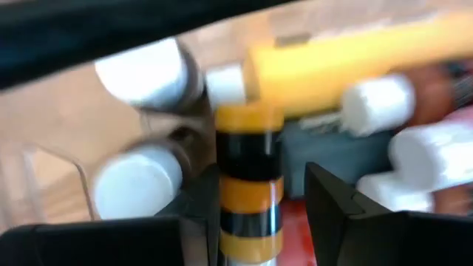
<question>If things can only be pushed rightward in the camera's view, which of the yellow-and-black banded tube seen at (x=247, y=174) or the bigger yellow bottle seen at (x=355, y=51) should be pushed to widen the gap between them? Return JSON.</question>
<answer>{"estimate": "the bigger yellow bottle"}</answer>
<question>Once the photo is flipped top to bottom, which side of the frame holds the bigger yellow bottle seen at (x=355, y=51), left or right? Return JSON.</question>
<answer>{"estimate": "right"}</answer>
